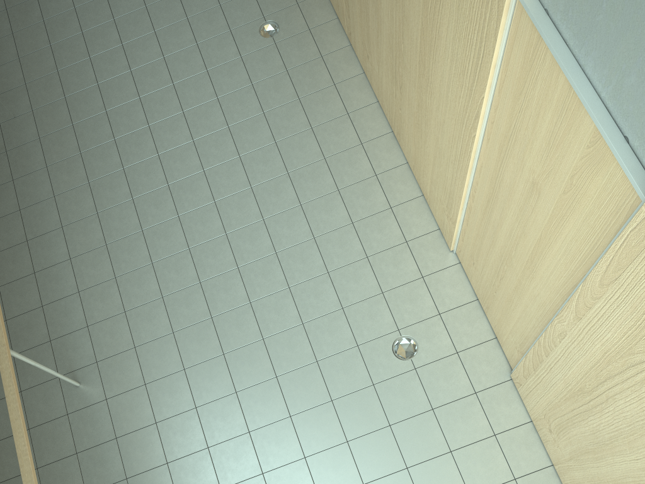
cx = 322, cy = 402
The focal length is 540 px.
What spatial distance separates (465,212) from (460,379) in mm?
1121

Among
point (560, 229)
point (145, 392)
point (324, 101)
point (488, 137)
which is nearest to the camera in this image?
point (560, 229)

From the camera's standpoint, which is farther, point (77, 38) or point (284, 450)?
point (77, 38)

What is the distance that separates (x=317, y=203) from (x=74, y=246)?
2059 millimetres

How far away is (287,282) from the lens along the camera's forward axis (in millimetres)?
4155

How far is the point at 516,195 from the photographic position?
273 cm

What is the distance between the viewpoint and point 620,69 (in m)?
1.78

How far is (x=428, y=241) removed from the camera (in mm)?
4095

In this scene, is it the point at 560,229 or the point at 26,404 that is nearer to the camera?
the point at 560,229

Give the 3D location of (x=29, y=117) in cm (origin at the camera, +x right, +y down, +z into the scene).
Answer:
(-266, -258, 485)

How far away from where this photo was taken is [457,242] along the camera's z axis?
12.8 ft

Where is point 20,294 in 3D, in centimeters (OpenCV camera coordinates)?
(-249, -89, 442)

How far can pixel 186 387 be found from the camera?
4049mm

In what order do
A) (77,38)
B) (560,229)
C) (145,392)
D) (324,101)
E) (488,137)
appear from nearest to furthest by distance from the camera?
(560,229), (488,137), (145,392), (324,101), (77,38)

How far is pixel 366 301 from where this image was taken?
4.04 meters

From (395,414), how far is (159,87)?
3.61 meters

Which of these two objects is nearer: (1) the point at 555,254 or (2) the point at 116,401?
(1) the point at 555,254

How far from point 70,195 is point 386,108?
2.76m

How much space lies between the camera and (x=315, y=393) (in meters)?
3.92

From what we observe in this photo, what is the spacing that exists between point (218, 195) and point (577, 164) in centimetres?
305

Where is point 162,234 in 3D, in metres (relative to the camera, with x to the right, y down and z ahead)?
(-1.31, -1.38, 4.39)

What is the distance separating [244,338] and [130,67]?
2.89 metres

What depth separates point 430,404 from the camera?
12.5 feet
